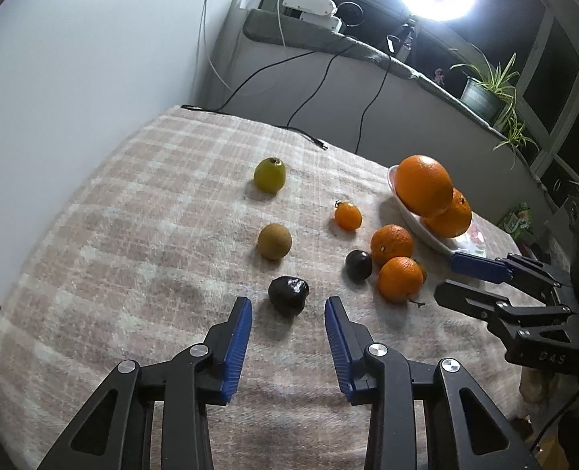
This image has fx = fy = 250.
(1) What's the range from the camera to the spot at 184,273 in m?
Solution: approximately 0.152 metres
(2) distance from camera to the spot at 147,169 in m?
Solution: approximately 0.210 metres
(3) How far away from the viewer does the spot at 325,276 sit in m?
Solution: approximately 0.191 metres
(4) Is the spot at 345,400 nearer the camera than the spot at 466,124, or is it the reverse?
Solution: the spot at 345,400
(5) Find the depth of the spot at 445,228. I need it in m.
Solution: approximately 0.263 metres
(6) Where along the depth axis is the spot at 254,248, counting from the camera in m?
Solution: approximately 0.187 metres
